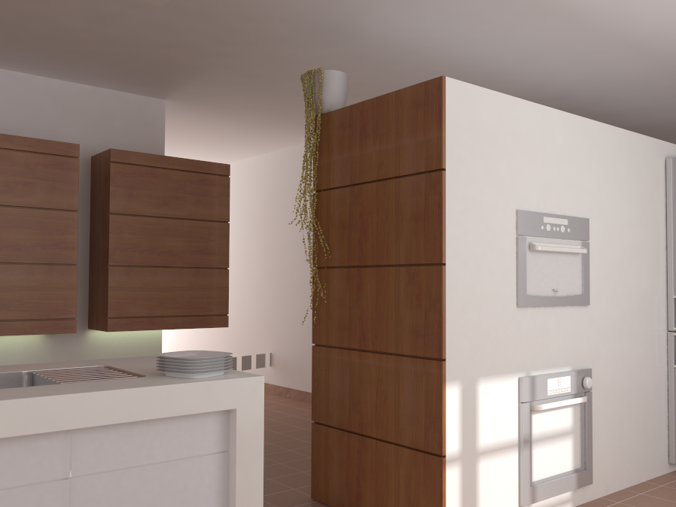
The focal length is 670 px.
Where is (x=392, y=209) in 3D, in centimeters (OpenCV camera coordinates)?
(25, -20, 305)

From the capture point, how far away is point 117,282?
4.34m

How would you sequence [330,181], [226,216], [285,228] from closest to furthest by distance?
[330,181] < [226,216] < [285,228]

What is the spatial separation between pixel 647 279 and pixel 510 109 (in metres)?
1.52

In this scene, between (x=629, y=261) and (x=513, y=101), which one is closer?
(x=513, y=101)

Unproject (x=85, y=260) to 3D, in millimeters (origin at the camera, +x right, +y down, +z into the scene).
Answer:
(-1748, 49, 4579)

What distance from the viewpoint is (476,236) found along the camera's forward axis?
2.95 metres

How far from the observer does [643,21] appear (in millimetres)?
3544

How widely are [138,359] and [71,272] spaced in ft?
5.60

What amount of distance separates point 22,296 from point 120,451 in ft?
7.78

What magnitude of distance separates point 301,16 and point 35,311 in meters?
2.35

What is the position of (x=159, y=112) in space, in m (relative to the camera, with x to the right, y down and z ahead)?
(-1.34, -1.05, 4.97)

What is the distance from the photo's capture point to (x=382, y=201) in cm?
311

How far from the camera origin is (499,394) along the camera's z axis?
3021mm

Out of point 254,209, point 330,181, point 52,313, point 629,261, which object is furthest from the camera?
point 254,209

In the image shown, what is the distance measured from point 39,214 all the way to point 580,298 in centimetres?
316

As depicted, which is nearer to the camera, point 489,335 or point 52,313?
point 489,335

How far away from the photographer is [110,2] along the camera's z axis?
329 centimetres

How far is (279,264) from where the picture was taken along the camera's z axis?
22.2 feet

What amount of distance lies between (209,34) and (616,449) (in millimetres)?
3192

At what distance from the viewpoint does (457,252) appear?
287 cm

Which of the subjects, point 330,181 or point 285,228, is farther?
point 285,228

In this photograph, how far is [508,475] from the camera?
9.99 feet
